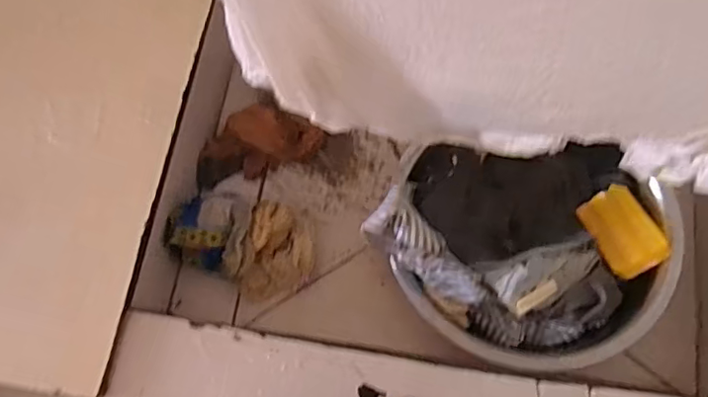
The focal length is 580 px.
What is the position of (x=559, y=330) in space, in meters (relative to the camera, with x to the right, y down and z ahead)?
(0.246, 0.158, 0.694)

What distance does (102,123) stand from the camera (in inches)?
27.31

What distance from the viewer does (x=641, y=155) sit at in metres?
0.607

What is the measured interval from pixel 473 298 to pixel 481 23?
0.360 meters

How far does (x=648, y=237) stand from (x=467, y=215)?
21.1 centimetres

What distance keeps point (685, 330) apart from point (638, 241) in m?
0.169

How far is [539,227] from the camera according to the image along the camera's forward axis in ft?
2.384

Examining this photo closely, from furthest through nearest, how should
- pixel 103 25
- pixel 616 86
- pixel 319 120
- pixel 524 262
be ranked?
pixel 103 25
pixel 524 262
pixel 319 120
pixel 616 86

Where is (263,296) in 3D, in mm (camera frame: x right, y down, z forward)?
(-121, 132, 773)

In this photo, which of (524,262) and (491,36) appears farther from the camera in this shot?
(524,262)

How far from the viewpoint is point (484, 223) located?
720 mm

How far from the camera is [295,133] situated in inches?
32.40

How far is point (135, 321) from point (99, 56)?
0.341 metres

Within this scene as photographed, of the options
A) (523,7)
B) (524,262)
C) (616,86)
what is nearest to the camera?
(523,7)

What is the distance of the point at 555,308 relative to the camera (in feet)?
2.214

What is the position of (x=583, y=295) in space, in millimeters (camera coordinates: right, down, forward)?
(269, 114, 676)

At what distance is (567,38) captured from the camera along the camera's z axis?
412 millimetres

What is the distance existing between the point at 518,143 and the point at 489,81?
0.188 meters

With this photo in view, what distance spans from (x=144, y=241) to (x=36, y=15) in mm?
362

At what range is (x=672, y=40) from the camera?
0.383m

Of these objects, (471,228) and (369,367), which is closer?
(369,367)

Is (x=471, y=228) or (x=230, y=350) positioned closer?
(x=230, y=350)

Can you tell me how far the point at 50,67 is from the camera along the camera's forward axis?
2.411 feet
